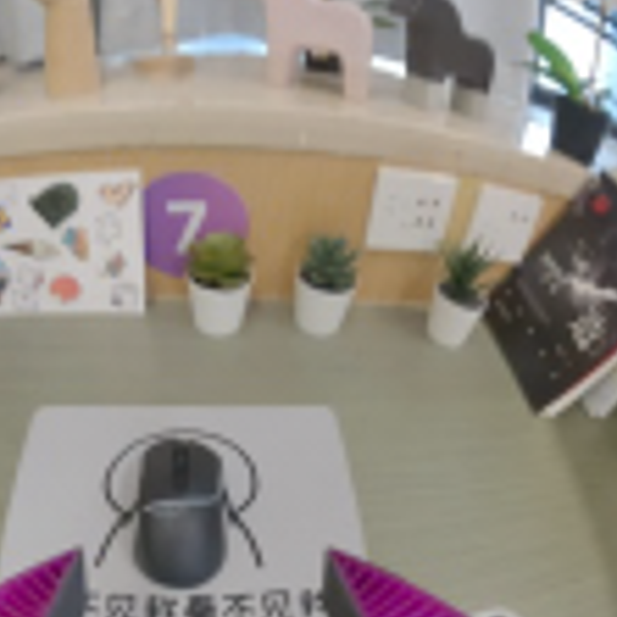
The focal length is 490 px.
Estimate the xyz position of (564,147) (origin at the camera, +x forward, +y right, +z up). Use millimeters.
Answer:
(506, 323, 202)

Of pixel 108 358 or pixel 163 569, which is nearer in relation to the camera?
pixel 163 569

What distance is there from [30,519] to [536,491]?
41.6cm

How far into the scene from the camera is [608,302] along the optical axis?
419 millimetres

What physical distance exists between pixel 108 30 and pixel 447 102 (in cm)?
47.0

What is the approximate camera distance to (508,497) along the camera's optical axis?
14.53 inches

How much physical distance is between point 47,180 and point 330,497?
366 mm

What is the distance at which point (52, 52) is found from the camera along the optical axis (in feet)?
1.211

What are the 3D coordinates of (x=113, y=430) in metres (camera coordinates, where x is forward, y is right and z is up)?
(0.352, -0.151, -0.095)

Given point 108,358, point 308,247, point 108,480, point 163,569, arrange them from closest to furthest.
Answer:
point 163,569 → point 108,480 → point 108,358 → point 308,247

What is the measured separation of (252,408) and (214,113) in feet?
0.828

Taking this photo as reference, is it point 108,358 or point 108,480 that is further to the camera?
point 108,358

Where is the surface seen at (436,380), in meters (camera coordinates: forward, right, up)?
(0.465, 0.128, -0.067)

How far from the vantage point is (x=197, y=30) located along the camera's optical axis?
0.685 m

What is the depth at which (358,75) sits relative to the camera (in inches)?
17.47

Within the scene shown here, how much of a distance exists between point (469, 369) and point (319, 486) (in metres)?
0.224

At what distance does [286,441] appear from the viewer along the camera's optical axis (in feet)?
1.235

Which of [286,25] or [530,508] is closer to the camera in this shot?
[530,508]

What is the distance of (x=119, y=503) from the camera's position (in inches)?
12.00

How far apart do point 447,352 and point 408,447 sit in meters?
0.142

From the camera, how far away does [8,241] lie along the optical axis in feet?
1.334

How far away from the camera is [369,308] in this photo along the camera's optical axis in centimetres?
53.8

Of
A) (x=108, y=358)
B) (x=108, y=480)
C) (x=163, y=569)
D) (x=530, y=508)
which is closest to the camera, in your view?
(x=163, y=569)
